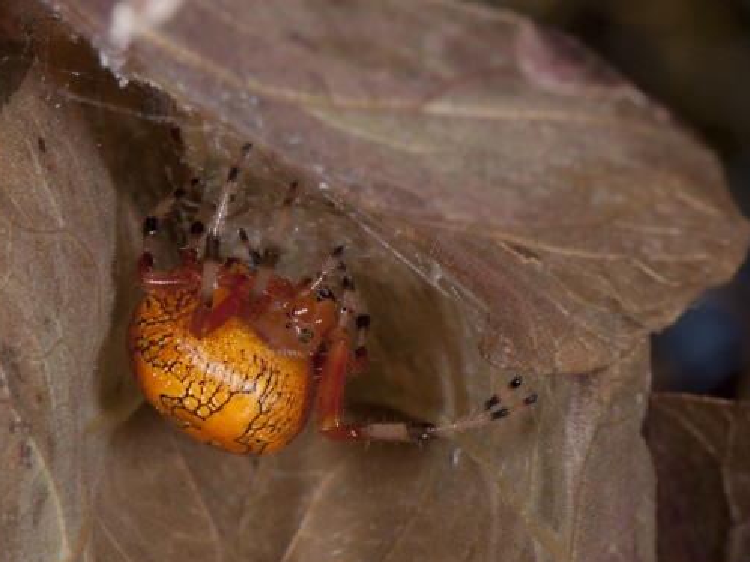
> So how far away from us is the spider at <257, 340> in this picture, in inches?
5.8 inches.
